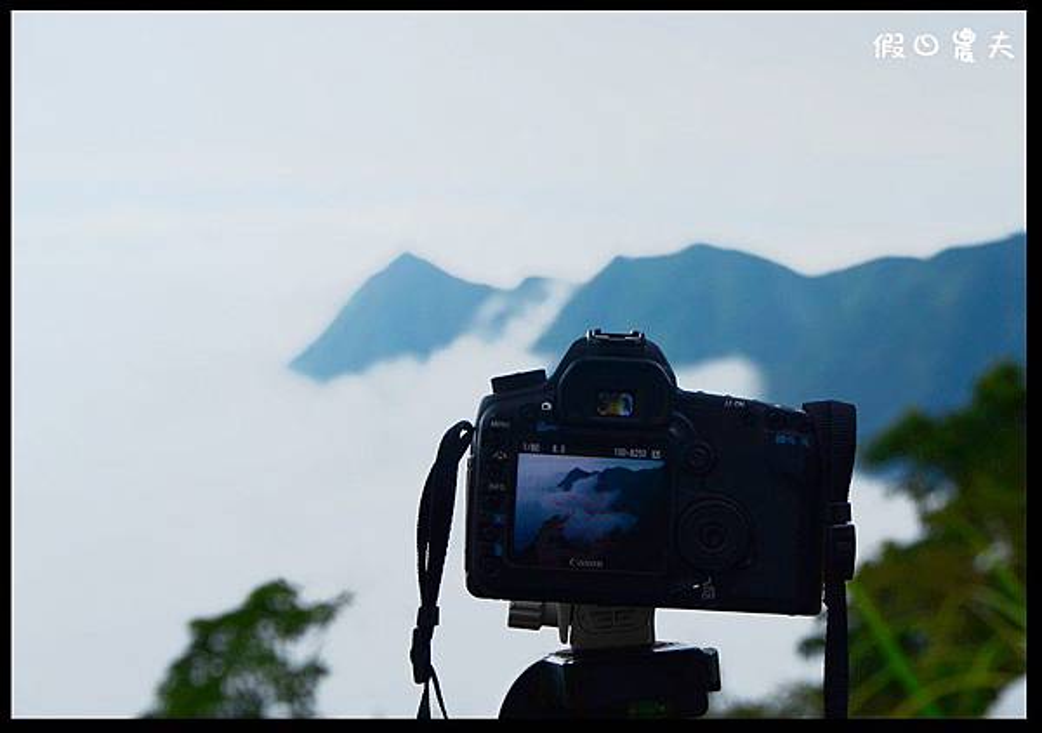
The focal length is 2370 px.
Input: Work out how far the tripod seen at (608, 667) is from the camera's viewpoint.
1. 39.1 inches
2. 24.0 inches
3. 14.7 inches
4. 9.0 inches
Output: 1. 39.1 inches
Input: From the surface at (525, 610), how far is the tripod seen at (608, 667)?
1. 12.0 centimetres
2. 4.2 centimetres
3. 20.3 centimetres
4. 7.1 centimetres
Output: 2. 4.2 centimetres
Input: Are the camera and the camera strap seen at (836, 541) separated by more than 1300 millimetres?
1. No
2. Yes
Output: 1. No
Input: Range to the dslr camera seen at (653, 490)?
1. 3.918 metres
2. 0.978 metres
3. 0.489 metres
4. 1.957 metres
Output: 2. 0.978 metres
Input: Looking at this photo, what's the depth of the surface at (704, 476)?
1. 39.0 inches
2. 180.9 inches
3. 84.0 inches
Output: 1. 39.0 inches
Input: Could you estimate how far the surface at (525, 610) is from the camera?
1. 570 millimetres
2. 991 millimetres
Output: 2. 991 millimetres
